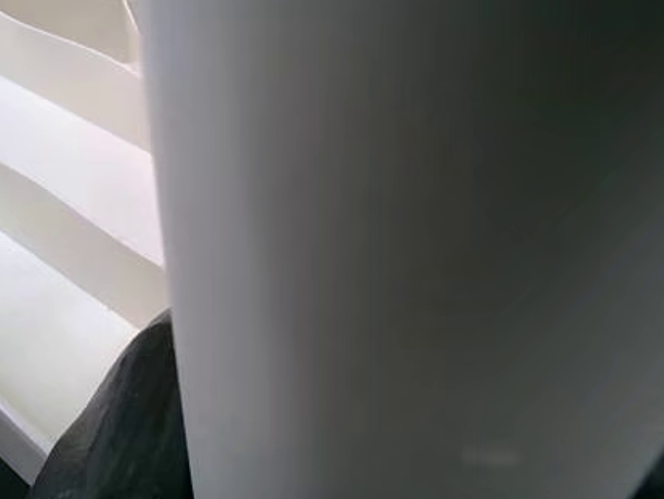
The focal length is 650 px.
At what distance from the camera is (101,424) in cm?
6.1

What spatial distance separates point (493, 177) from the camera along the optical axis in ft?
0.153

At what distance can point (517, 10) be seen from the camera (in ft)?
0.136

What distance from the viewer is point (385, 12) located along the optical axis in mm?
43

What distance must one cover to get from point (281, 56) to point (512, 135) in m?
0.017

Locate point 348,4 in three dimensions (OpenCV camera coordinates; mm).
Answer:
(1, -17, 44)

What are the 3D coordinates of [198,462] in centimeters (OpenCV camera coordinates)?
(-1.2, 1.9, 5.8)

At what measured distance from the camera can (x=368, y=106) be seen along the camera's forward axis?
0.151 feet

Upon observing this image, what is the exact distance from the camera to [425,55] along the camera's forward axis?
43 mm

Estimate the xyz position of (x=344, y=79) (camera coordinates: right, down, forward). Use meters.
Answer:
(0.001, -0.012, 0.046)

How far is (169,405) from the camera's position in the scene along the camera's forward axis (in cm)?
6.3

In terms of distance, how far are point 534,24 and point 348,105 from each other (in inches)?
0.52

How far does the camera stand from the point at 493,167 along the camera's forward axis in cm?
4.6

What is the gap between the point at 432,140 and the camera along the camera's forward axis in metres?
0.046

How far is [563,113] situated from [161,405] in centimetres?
4.4

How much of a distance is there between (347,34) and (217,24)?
1.1 cm
